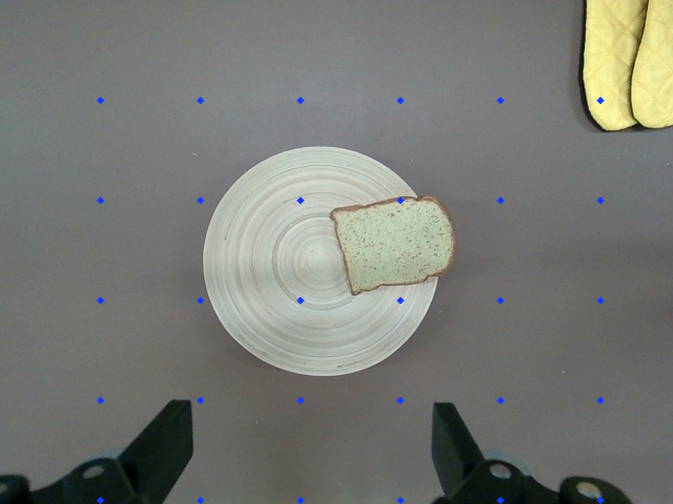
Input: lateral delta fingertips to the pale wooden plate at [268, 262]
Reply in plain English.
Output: 8.5 cm left.
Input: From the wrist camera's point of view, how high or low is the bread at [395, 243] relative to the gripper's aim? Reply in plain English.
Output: You need 4.7 cm up.
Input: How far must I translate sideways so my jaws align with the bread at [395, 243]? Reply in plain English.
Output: Something like 7.8 cm right.
